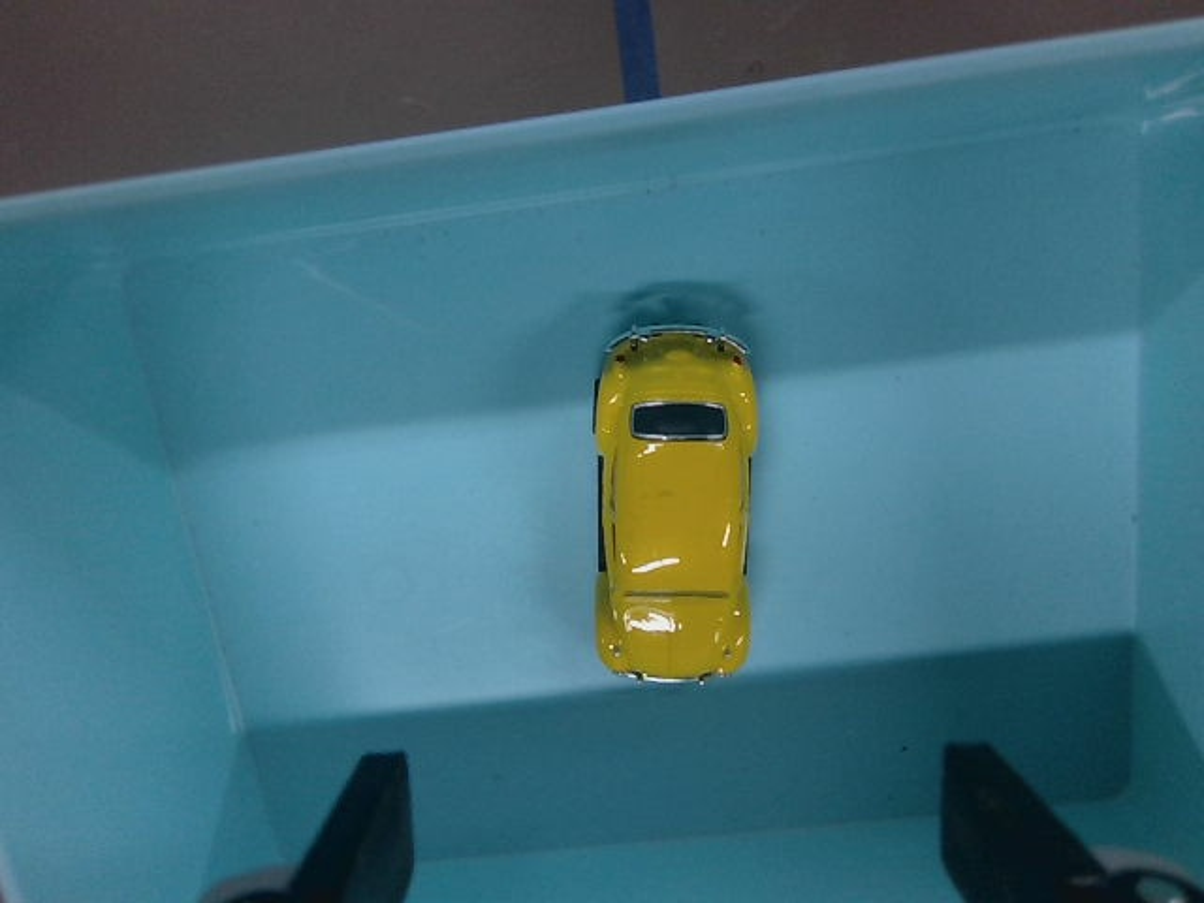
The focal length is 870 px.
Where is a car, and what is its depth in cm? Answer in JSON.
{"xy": [674, 394], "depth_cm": 23.3}
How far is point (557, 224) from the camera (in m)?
0.250
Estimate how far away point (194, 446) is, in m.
0.274
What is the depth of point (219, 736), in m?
0.285
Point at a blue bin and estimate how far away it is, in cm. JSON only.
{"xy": [298, 446], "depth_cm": 27.3}
